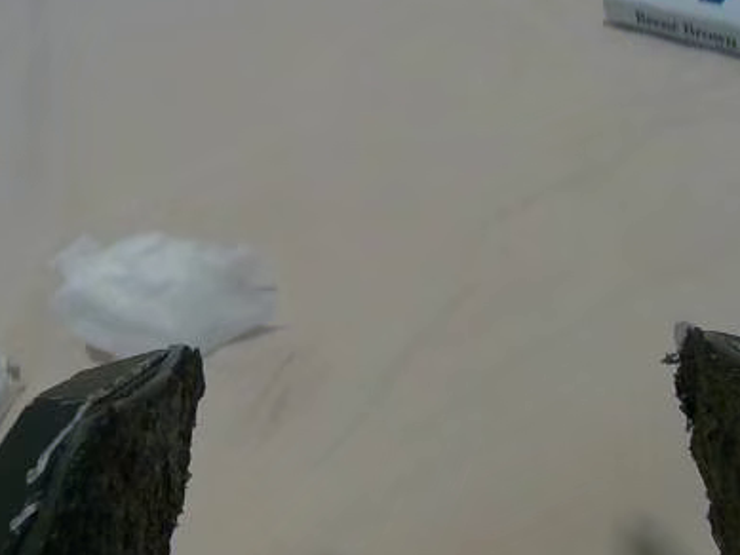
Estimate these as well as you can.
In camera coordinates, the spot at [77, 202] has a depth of 32.2 centimeters.
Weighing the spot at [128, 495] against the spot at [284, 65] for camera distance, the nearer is the spot at [128, 495].
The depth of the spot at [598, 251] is 21.2 centimeters.
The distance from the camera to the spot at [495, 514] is 17.7 centimeters.
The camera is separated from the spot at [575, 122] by 24.6 centimeters.
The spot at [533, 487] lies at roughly 17.8 centimeters from the camera.
